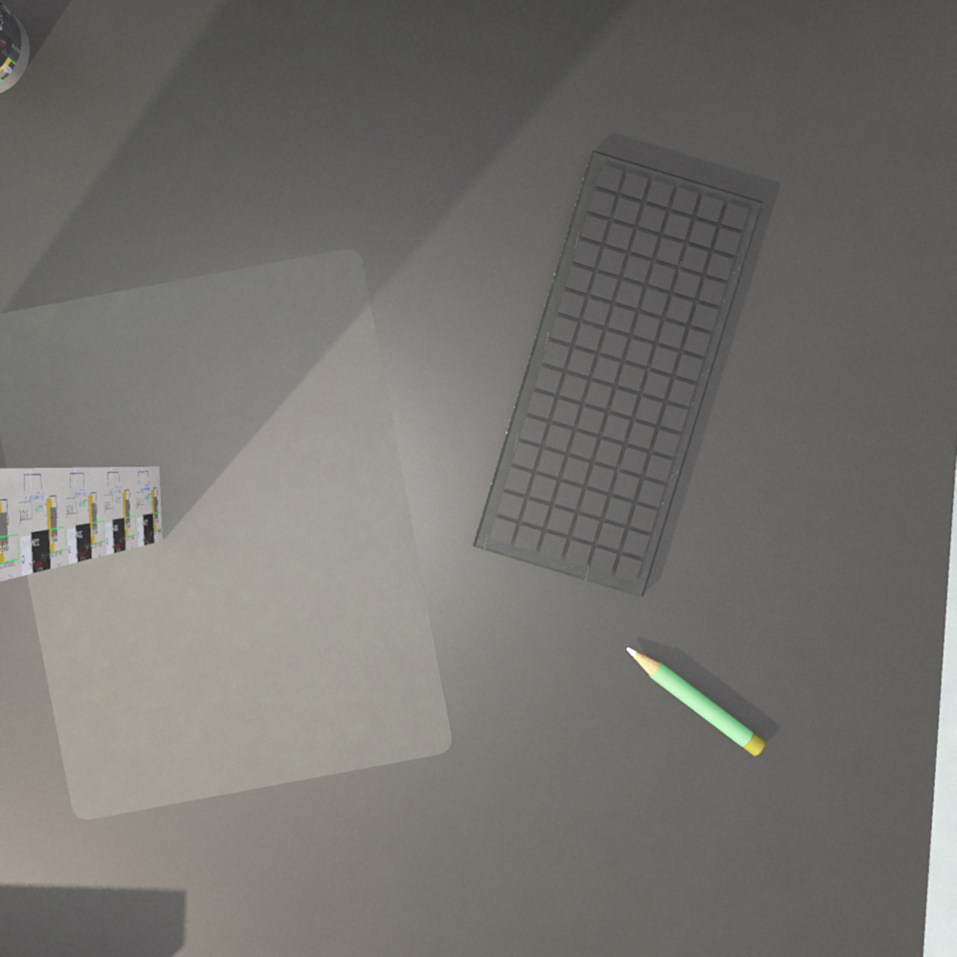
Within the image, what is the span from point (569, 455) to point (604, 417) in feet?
0.121

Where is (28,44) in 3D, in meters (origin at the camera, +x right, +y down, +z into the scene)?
(-0.330, -0.318, 0.824)

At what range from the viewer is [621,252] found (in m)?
0.814

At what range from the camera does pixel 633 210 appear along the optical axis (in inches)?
31.92

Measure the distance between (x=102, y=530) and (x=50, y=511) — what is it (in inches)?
3.37

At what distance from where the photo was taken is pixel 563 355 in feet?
2.665

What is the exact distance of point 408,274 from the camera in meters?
0.828

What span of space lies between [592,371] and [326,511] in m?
0.221

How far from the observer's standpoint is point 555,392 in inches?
31.99

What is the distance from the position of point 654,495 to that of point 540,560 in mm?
95

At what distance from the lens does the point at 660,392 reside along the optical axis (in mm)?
813

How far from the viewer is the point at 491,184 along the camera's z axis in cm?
82.7

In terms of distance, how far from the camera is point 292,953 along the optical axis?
2.741ft

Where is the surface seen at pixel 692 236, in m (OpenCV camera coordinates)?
(0.154, -0.175, 0.811)
